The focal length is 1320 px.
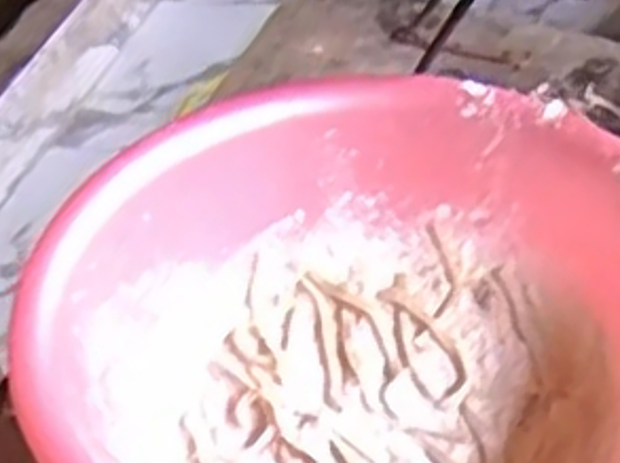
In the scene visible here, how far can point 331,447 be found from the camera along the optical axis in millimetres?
823

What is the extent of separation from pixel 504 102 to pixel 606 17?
1726mm

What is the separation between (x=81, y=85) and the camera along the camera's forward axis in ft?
7.660

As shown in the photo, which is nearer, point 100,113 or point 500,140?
point 500,140

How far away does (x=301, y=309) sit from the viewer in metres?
0.917

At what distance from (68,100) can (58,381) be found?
1.603m

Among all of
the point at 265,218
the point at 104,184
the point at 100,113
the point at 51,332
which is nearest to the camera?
the point at 51,332

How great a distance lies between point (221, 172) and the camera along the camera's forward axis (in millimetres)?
922

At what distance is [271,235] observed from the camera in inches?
37.09

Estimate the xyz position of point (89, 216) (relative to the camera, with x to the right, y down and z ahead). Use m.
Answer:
(-0.138, -0.009, 0.836)

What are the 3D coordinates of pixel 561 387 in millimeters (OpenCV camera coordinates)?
(165, 103, 860)

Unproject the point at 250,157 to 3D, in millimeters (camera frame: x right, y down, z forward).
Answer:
(-41, -51, 925)

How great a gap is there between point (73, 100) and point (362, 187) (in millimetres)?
1451

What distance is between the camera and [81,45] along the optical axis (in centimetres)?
235.8

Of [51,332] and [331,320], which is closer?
[51,332]

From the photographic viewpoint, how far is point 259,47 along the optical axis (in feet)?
3.666

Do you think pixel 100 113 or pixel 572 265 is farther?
pixel 100 113

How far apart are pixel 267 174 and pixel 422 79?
128mm

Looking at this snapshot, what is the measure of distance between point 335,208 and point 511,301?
0.141 m

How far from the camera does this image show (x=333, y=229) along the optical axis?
947mm

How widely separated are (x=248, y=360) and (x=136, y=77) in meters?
1.687

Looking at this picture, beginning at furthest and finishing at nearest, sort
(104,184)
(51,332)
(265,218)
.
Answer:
(265,218)
(104,184)
(51,332)

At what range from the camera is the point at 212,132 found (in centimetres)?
91.4
